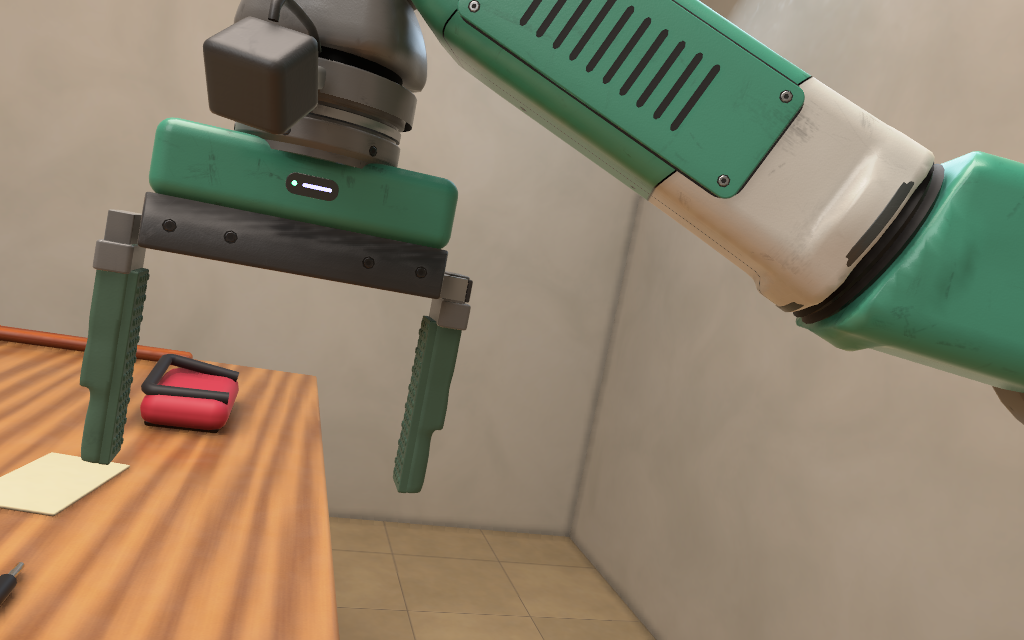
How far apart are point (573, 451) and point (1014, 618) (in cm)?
190.3

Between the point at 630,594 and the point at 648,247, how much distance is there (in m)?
1.29

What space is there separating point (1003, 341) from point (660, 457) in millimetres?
2359

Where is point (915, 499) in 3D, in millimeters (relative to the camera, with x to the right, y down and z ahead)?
(838, 373, 1517)

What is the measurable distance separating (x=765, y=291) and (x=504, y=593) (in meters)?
2.40

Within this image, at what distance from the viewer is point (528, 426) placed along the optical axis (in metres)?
3.01

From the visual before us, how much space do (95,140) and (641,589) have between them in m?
2.39

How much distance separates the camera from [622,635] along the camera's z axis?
233.7cm

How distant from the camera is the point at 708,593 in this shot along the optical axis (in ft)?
7.00

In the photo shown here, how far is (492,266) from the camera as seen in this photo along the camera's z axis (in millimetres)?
2884

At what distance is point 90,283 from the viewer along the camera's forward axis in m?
2.50

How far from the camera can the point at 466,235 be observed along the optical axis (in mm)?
2840

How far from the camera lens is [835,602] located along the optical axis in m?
1.68

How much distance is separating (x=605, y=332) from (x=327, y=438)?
119.6cm

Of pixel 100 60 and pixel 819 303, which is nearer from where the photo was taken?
pixel 819 303

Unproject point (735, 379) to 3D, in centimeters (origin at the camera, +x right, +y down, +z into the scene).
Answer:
(66.7, 17.8, 218.0)

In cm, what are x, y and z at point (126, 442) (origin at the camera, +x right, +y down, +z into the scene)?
(-54.9, 17.5, 104.0)

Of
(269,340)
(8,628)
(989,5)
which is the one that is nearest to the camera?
(8,628)

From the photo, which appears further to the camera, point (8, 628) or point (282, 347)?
point (282, 347)

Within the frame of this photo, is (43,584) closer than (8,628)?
No

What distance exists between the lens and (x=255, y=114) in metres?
0.20

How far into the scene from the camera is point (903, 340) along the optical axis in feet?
0.79

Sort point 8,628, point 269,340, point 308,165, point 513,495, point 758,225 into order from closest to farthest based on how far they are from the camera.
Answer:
point 758,225 < point 308,165 < point 8,628 < point 269,340 < point 513,495
